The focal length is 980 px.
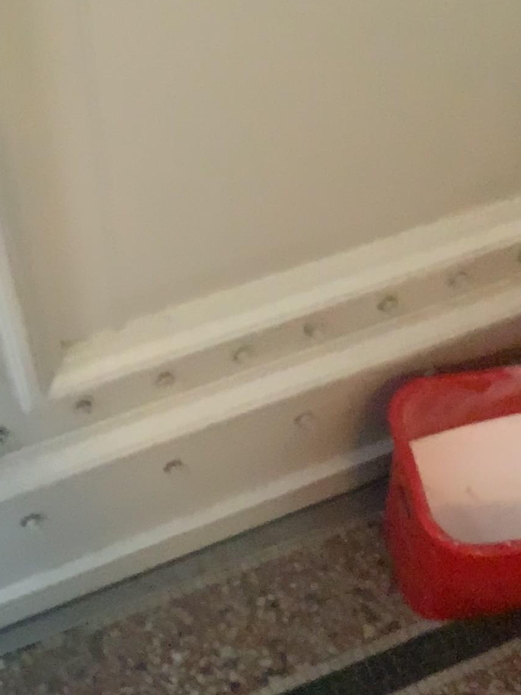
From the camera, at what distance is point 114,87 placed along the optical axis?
73 centimetres

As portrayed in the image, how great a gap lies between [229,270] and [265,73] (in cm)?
22

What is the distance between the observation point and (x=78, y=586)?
48.6 inches

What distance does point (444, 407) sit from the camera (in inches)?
47.9

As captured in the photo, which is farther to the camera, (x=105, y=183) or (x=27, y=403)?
(x=27, y=403)

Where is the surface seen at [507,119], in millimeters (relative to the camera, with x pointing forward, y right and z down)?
(962, 236, -217)

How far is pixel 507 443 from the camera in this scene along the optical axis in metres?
1.24

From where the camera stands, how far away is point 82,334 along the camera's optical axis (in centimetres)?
93

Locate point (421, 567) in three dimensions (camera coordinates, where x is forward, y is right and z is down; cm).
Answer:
(117, 19, 26)

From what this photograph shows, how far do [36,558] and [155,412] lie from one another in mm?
276

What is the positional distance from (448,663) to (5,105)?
886 mm

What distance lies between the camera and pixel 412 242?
1039 millimetres

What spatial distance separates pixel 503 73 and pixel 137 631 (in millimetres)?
791

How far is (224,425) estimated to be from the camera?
114 cm

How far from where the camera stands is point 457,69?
2.88 feet

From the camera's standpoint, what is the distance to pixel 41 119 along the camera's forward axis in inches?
28.7

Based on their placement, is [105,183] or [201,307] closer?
[105,183]

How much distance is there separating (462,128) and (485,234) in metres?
0.16

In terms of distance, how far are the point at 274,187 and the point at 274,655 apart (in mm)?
630

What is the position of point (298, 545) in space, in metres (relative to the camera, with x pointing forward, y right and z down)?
(1.32, 0.05, 0.27)
